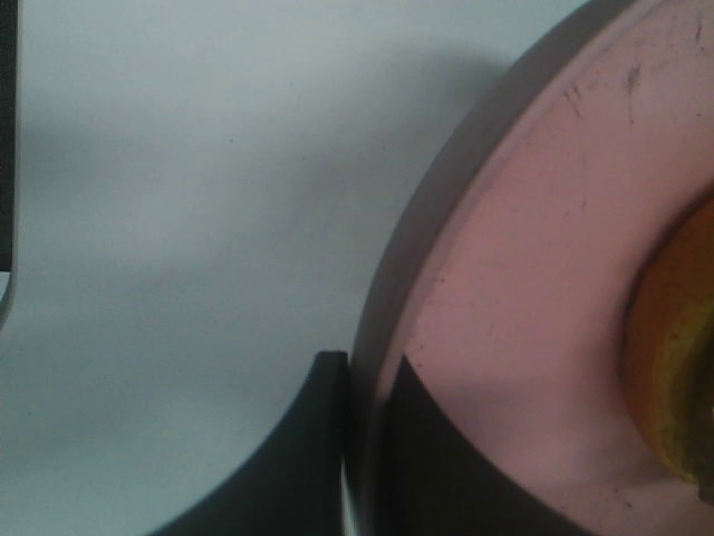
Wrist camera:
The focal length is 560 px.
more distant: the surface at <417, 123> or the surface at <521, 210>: the surface at <417, 123>
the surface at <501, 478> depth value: 7 cm
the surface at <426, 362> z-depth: 11 cm
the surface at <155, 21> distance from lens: 18 cm
